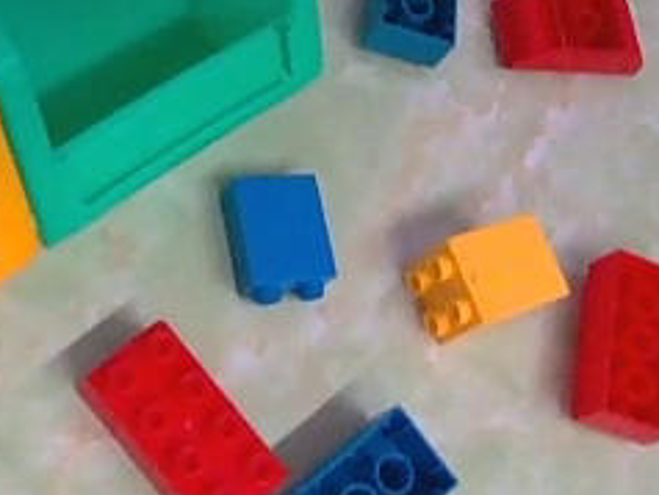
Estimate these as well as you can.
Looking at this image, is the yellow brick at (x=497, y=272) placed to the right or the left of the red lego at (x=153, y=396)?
Right.
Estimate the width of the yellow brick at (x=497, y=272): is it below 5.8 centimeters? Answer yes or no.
Yes.
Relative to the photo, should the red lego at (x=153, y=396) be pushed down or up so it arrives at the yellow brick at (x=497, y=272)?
Up.
